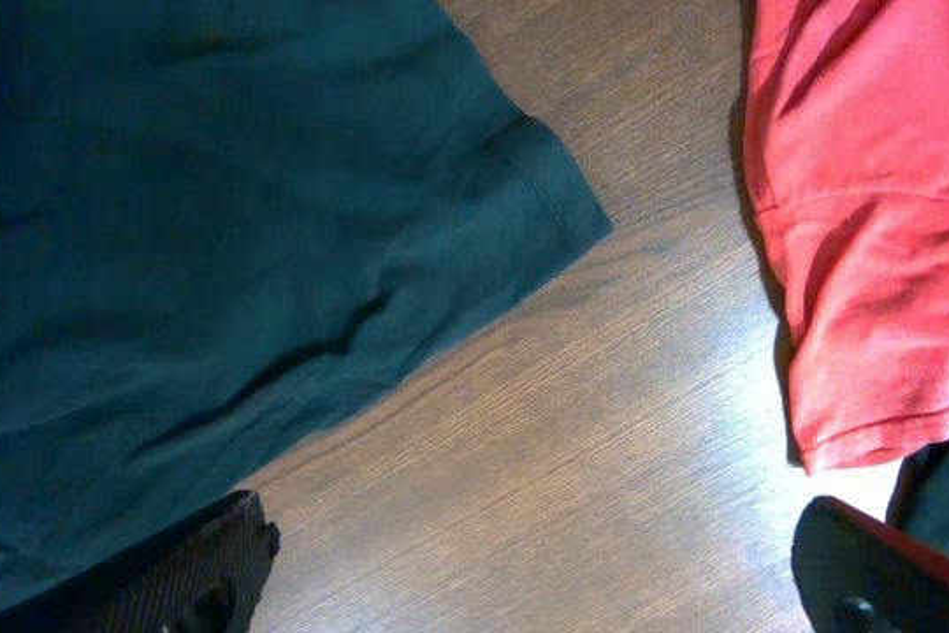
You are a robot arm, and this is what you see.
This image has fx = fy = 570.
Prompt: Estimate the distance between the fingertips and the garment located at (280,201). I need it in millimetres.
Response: 258 millimetres

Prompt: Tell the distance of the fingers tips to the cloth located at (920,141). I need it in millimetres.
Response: 296 millimetres

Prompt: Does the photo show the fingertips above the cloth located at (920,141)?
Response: no

